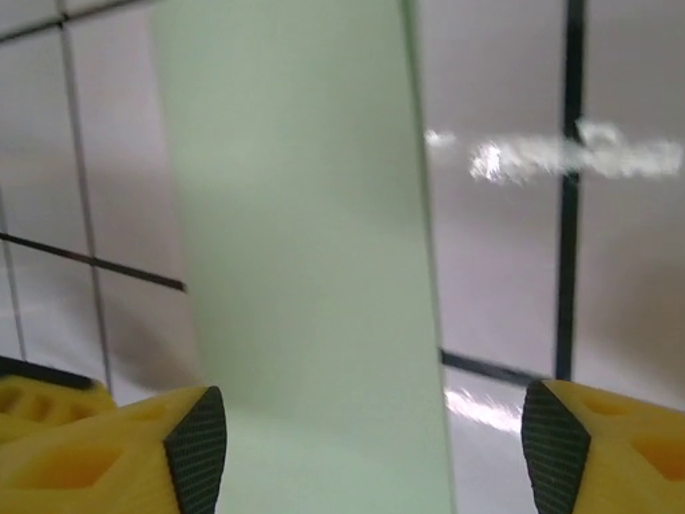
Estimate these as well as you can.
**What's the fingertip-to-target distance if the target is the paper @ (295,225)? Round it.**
3 inches

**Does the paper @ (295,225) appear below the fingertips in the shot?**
no

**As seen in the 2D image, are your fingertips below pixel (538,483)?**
no

